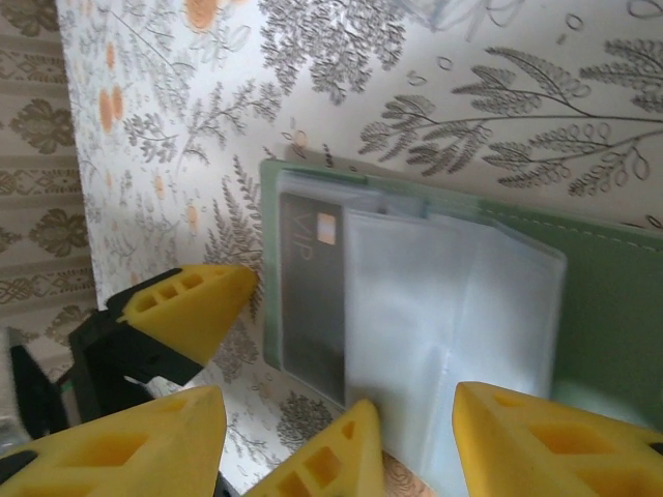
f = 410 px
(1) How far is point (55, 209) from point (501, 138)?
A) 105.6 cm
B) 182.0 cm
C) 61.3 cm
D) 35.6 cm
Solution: C
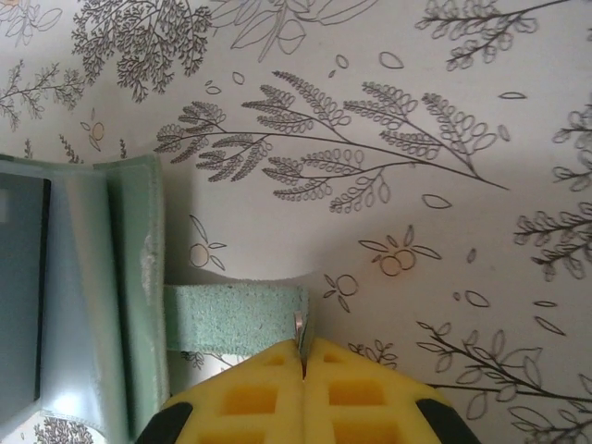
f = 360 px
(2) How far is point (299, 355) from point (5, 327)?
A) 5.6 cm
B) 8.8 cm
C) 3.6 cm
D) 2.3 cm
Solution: B
